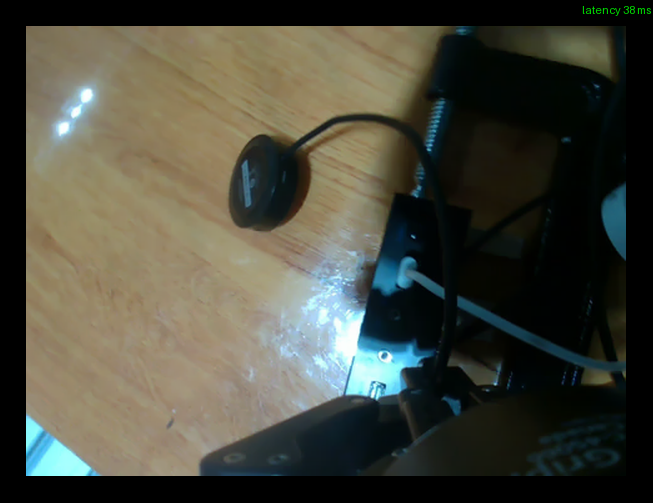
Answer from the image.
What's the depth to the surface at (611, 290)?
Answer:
35.2 cm
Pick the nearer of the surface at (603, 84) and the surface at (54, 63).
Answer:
the surface at (603, 84)
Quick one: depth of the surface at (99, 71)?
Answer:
40.6 cm
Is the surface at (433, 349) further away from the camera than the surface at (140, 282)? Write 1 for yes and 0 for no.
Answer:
0
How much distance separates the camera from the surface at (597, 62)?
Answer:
35.6 cm
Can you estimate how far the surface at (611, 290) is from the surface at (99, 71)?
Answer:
37.6 cm
